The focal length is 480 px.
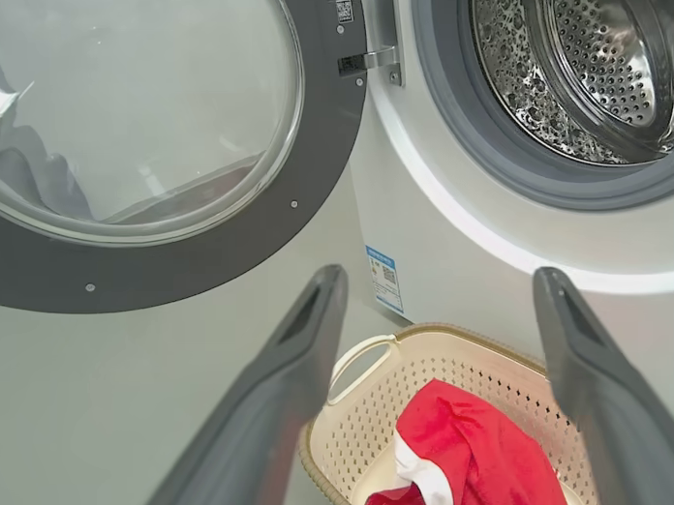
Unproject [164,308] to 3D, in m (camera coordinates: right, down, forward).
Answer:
(-0.298, 0.096, 0.897)

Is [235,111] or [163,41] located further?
[235,111]

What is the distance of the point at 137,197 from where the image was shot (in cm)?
39.8

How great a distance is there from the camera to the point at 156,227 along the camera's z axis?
15.47 inches

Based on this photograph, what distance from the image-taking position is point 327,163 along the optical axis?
51.0 cm

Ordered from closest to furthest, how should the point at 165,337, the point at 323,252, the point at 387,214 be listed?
the point at 387,214 → the point at 165,337 → the point at 323,252

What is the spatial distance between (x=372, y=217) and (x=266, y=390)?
582 mm

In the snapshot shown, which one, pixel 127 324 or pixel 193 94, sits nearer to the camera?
pixel 193 94

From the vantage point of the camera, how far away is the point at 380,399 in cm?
53.9

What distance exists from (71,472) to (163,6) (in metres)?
0.57

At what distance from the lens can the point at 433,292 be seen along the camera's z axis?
0.62 meters

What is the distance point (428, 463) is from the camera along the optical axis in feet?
1.32

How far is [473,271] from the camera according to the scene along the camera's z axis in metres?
0.53

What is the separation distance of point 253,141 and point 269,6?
117mm

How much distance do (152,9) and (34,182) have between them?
148 mm

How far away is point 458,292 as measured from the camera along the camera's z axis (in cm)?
57.5

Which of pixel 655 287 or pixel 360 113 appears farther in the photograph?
pixel 360 113

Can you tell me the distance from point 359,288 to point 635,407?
30.47 inches

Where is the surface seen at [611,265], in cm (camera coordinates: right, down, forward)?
(25.0, 1.3, 40.2)

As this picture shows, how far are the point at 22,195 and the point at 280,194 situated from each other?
8.32 inches

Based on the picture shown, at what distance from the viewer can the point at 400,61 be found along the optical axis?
1.621ft

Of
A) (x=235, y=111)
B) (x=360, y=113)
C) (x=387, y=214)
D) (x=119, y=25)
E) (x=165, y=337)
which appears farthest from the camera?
(x=165, y=337)

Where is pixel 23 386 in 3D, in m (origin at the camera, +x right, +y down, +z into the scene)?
(-0.468, 0.202, 0.799)
